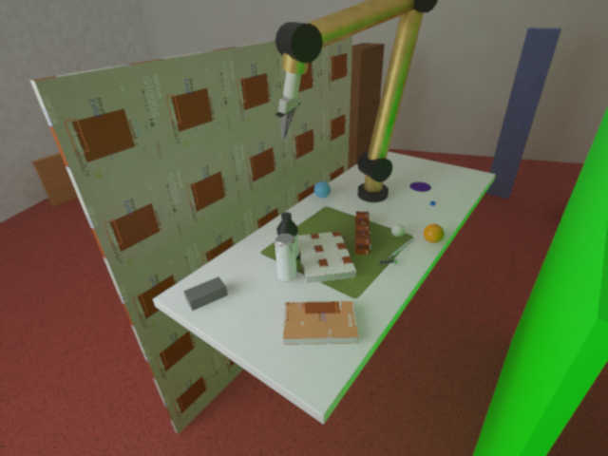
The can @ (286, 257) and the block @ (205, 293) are 22.8 cm apart.
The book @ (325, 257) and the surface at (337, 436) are 89.4 cm apart.
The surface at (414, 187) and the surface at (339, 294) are 70.1 cm apart.
